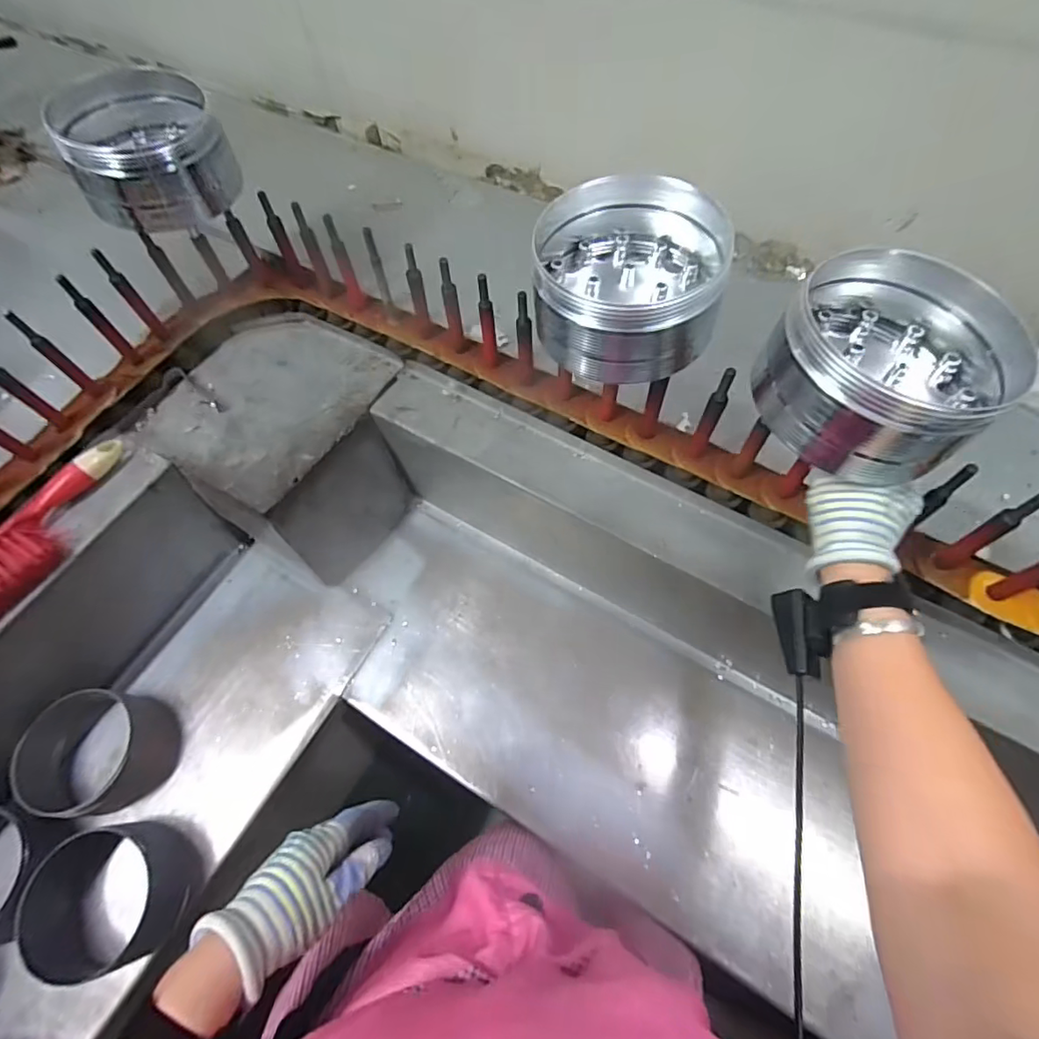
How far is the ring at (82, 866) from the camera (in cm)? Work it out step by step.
Endpoints: (19, 900), (189, 900)
Real span ≈ 17.9 cm
Apparent span = 189 − 19 = 170 px
Focal length ≈ 540 px
Depth = focal length × real span ÷ apparent span = 540 × 17.9 ÷ 170 = 56.9 cm
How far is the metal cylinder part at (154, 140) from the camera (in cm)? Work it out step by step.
Endpoints: (55, 150), (233, 150)
Real span ≈ 18.7 cm
Apparent span = 233 − 55 = 178 px
Depth = focal length × real span ÷ apparent span = 540 × 18.7 ÷ 178 = 56.7 cm
